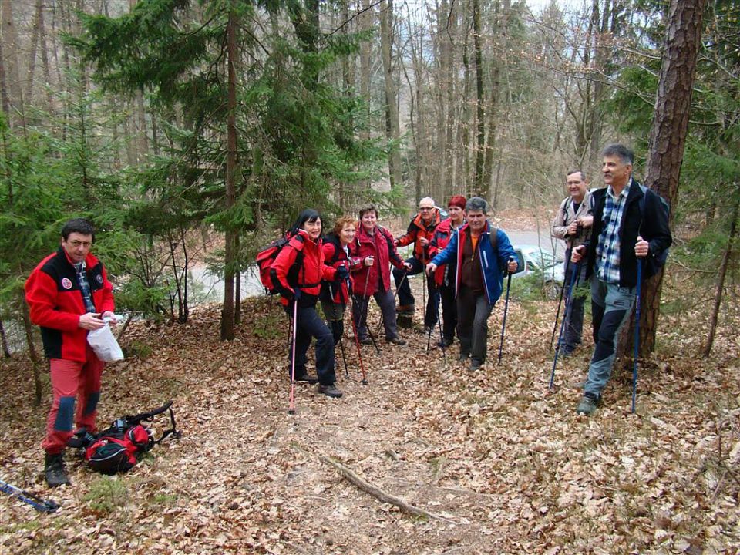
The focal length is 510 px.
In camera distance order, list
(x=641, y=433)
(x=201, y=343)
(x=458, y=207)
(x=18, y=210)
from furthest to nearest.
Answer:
(x=201, y=343)
(x=458, y=207)
(x=18, y=210)
(x=641, y=433)

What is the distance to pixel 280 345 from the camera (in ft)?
29.2

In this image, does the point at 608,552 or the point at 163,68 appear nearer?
the point at 608,552

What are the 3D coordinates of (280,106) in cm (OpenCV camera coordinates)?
(-140, -269, 810)

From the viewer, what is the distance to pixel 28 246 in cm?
632

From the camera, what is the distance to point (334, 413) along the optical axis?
20.9 ft

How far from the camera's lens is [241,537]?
164 inches

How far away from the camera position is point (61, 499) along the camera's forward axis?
4625 mm

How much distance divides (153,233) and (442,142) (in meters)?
20.1

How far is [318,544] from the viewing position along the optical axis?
414cm

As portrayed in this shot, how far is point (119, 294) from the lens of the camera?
7.46 meters

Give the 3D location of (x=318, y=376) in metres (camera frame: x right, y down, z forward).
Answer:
(-0.68, 1.32, 6.85)

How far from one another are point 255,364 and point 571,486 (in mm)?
5222

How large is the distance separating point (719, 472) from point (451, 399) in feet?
9.85

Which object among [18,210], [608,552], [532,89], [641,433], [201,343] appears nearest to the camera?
[608,552]

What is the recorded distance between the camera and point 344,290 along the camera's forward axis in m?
7.40

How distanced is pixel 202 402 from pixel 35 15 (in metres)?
16.9

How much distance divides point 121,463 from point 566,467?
4.22 metres

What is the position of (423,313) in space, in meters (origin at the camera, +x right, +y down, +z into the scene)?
(1.12, 0.75, 10.79)

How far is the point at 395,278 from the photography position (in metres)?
9.92

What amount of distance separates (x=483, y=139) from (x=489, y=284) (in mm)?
13265

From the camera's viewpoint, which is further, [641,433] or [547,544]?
[641,433]
